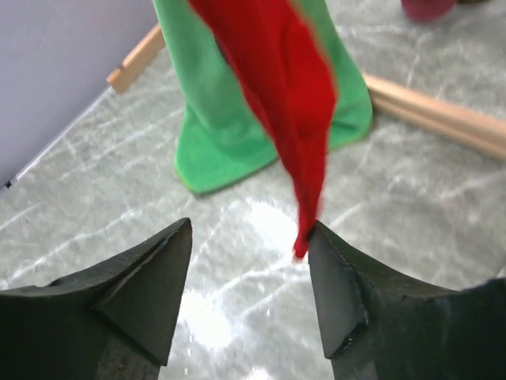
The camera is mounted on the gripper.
<question>Holding the camera still, in which sideways direction must the pale wooden rail at (427, 115) be moved to be centred in the image?</question>
<answer>Left</answer>
<question>Would the gripper have to move left to line up with the green cloth at (214, 134)?</question>
<answer>Yes</answer>
<question>If the gripper moves 0.36 m straight forward, do its fingertips overshoot the position level with the green cloth at (214, 134)?</question>
<answer>Yes</answer>
<question>Is the gripper's fingertip position past the pale wooden rail at (427, 115) after moving 0.25 m forward?</question>
<answer>Yes</answer>
